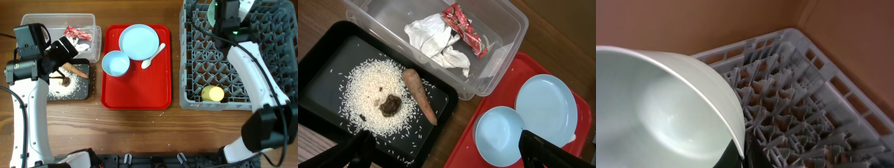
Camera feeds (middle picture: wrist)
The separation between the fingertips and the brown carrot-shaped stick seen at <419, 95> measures 20.9 cm.
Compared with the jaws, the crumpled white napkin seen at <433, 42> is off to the left.
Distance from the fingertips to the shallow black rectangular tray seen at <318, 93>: 30.3 cm.
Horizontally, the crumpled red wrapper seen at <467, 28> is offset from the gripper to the right.
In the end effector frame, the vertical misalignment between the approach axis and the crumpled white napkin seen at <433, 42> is 1.0 cm up.
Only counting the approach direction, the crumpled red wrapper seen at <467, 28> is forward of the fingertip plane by 28.9 cm.
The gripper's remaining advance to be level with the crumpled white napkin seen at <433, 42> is 26.3 cm.
